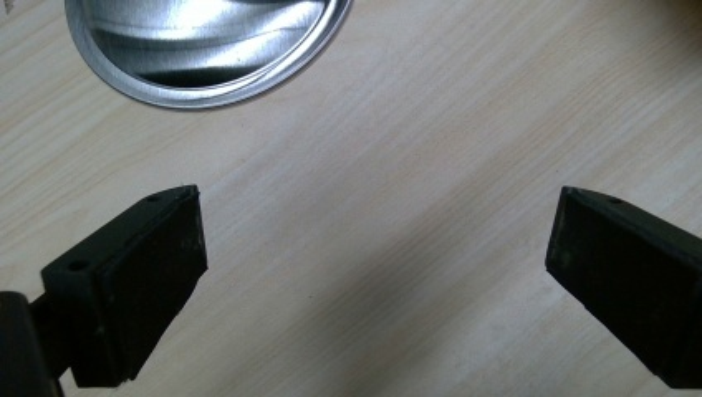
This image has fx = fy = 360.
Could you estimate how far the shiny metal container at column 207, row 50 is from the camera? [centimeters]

16.7

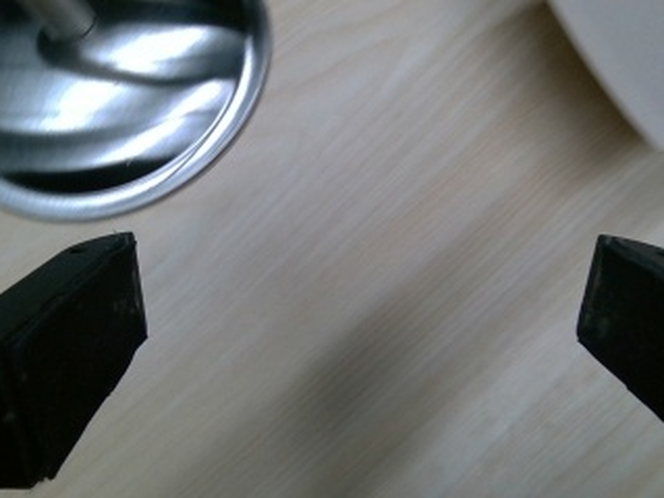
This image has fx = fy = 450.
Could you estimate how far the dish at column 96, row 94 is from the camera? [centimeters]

18.2

